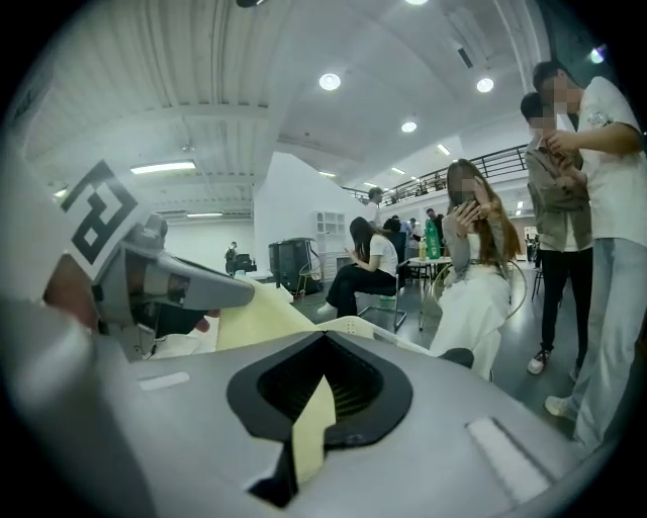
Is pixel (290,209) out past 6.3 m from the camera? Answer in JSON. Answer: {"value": false}
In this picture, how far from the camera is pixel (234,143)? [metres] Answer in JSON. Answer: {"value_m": 1.89}
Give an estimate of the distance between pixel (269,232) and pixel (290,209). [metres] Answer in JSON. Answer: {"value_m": 0.79}
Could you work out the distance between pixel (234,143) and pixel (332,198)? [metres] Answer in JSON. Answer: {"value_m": 2.91}
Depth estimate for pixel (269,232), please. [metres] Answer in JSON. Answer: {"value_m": 3.15}
